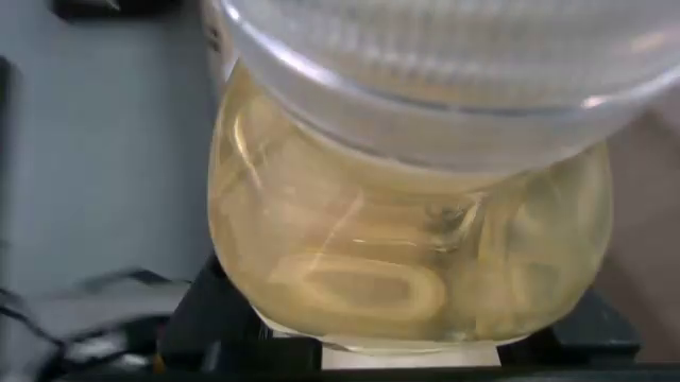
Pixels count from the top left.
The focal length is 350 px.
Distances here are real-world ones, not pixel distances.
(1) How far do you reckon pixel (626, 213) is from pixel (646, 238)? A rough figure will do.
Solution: I'd say 3 centimetres.
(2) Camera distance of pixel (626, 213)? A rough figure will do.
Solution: 43 centimetres or so.
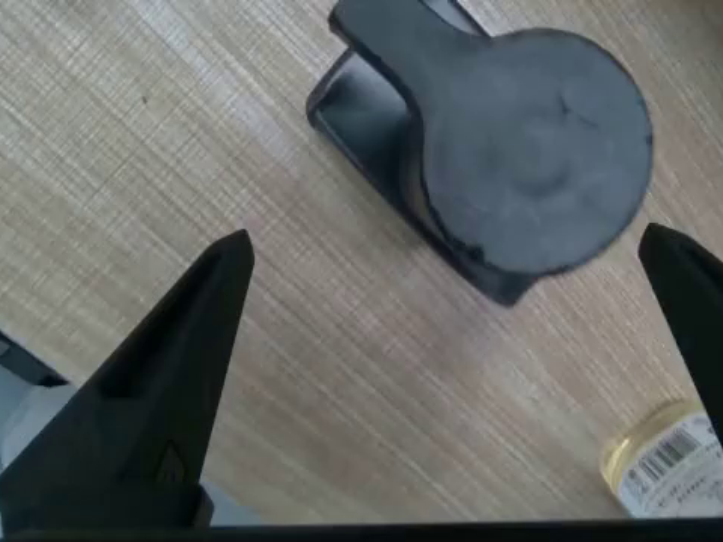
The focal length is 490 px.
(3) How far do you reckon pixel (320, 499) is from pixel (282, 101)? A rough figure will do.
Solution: I'd say 16 centimetres.
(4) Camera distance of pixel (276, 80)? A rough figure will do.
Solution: 18 centimetres or so.
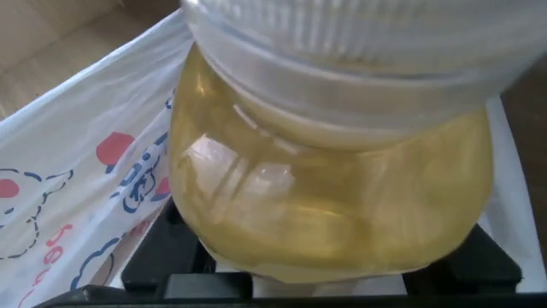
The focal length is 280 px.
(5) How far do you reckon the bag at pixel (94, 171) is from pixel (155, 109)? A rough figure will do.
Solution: I'd say 5 centimetres.
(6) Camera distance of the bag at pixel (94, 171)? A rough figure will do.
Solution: 17 centimetres or so.
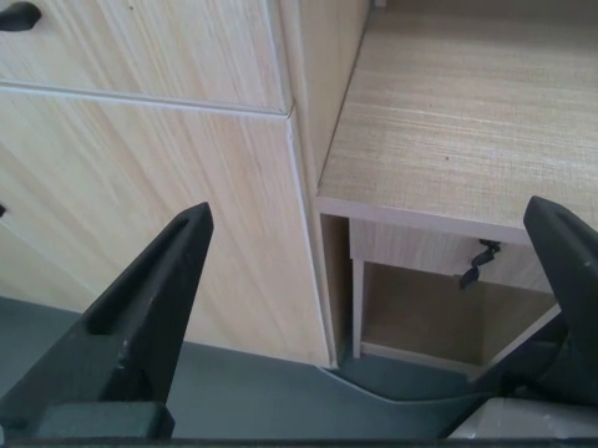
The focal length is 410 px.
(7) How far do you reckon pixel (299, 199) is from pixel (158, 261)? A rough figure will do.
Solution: I'd say 25 centimetres.
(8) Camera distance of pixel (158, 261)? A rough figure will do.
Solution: 10 centimetres or so.
